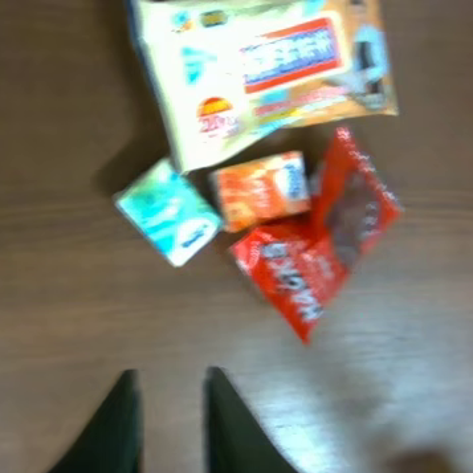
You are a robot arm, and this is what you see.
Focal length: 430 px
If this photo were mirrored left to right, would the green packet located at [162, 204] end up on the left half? No
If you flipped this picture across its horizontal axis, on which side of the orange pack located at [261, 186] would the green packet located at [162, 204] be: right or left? Left
